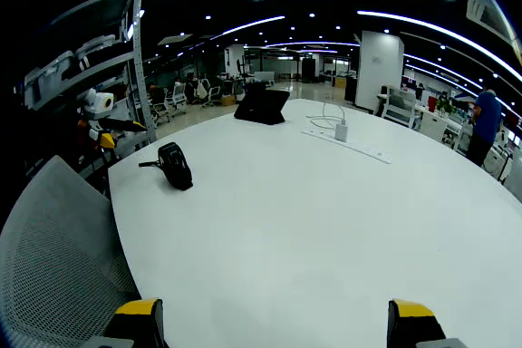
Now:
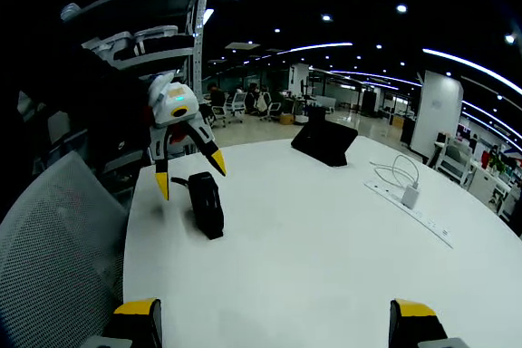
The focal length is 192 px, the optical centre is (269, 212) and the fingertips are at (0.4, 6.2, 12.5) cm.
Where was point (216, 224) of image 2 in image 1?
[186, 178]
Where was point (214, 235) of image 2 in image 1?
[185, 187]
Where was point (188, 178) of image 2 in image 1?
[158, 152]
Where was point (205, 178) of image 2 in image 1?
[171, 146]
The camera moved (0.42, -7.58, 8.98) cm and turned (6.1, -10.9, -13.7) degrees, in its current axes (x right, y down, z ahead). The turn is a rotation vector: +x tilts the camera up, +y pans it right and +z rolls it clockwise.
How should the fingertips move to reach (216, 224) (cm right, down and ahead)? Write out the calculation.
In image 1: (186, 178)
Lens distortion: too large to triangulate
Depth ≈ 29.6 cm
Right of the camera ≈ -8.4 cm
Down from the camera ≈ 1.9 cm
From the fingertips = (right, down, depth) − fingertips = (-8.4, 1.9, 29.6) − (0.4, 6.2, 12.5) = (-8.8, -4.3, 17.1) cm
Is that point where the fingertips would close? no
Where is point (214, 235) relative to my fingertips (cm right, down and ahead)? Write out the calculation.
In image 1: (185, 187)
Lens distortion: too large to triangulate
Depth ≈ 30.0 cm
Right of the camera ≈ -8.8 cm
Down from the camera ≈ 3.8 cm
From the fingertips = (right, down, depth) − fingertips = (-8.8, 3.8, 30.0) − (0.4, 6.2, 12.5) = (-9.2, -2.4, 17.5) cm
Is that point where the fingertips would close? no
